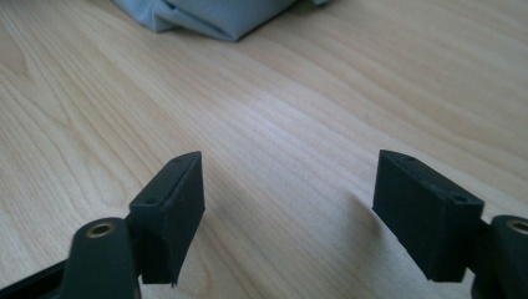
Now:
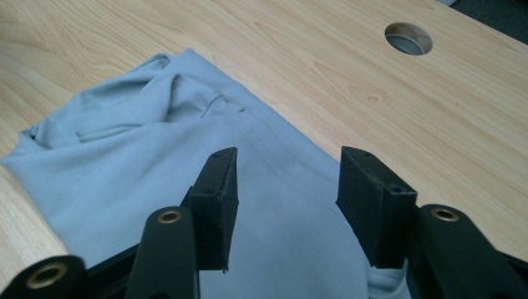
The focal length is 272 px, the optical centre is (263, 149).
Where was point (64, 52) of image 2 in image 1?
out of view
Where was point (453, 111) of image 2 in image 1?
out of view
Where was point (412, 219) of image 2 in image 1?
on the gripper
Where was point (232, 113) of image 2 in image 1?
out of view
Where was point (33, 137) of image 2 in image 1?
out of view
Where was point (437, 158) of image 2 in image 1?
out of view
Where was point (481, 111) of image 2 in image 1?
out of view
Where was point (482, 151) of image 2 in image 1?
out of view
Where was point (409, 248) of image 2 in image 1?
on the gripper
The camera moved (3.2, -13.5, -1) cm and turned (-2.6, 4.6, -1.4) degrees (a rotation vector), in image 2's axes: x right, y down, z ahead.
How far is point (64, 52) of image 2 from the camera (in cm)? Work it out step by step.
In image 1: out of view, so can't triangulate
Estimated depth ≈ 23.5 cm
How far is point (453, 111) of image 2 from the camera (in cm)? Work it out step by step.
In image 1: out of view, so can't triangulate
Estimated depth ≈ 23.7 cm
